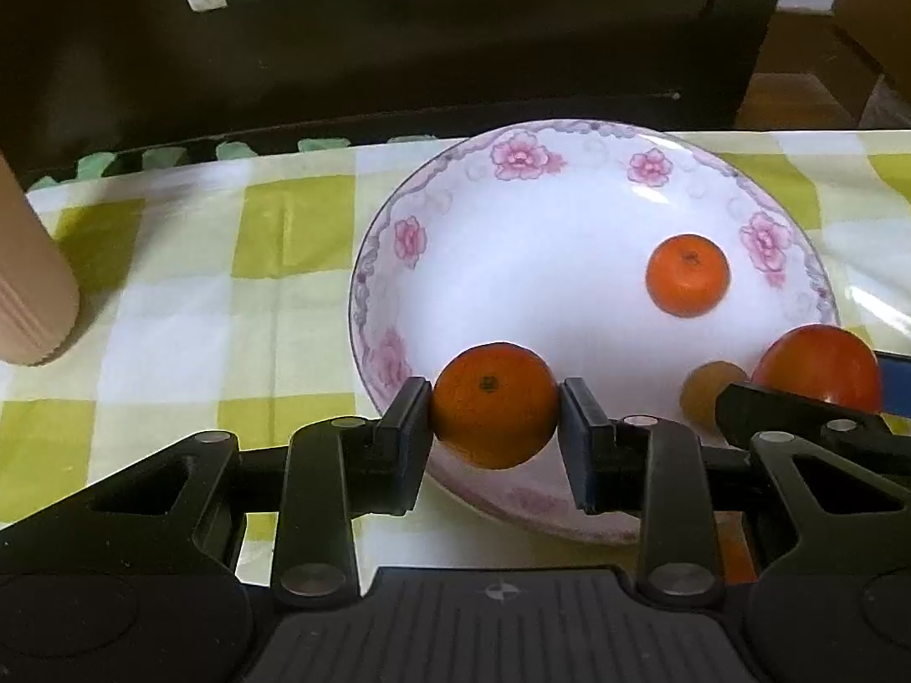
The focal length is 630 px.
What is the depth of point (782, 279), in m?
0.242
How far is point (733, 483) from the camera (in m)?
0.091
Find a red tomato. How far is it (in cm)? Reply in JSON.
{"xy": [821, 362], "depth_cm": 15.3}
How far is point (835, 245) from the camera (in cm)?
27.7
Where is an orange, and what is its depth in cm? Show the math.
Pixel: (495, 400)
Edges: (458, 455), (534, 353)
Span in pixels = sqrt((534 - 458)^2 + (455 - 353)^2) = 127 px
Actual span ≈ 3.0 cm
Depth = focal length * actual span / span in pixels = 630 * 3.0 / 127 = 14.9 cm
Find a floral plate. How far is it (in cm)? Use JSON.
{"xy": [524, 238], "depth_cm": 26.8}
